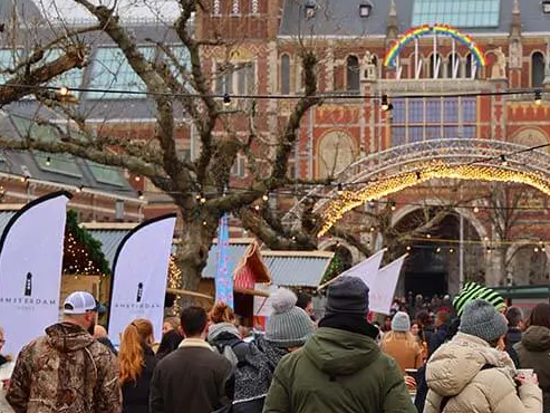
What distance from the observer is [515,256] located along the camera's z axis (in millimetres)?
61398

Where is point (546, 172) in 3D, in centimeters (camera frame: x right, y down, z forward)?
(558, -70, 3010)

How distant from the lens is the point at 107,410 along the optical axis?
8.21 m

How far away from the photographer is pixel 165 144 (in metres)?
22.4

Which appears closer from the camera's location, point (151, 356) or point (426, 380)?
point (426, 380)

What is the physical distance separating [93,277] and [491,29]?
173 feet

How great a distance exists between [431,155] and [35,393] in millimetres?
22963

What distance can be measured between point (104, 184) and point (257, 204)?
23.1m

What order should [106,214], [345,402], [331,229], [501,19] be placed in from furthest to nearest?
1. [501,19]
2. [106,214]
3. [331,229]
4. [345,402]

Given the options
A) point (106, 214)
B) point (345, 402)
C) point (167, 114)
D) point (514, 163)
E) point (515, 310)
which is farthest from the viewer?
point (106, 214)

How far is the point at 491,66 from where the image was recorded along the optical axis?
7087 cm

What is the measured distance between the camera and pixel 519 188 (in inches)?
2320

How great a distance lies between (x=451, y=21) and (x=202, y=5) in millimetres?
53078

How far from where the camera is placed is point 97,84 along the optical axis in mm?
58753

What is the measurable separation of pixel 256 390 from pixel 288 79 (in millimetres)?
65461

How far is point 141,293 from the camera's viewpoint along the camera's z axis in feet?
47.7

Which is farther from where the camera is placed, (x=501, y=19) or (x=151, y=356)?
(x=501, y=19)

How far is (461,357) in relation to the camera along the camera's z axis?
598 cm

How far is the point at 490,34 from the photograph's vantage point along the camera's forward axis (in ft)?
235

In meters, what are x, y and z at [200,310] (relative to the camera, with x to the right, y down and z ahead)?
(-0.45, 0.63, 8.99)

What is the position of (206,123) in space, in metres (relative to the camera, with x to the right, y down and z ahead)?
(-1.05, -1.30, 23.24)

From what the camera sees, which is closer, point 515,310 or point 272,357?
point 272,357

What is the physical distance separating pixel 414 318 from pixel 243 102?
30.1 meters
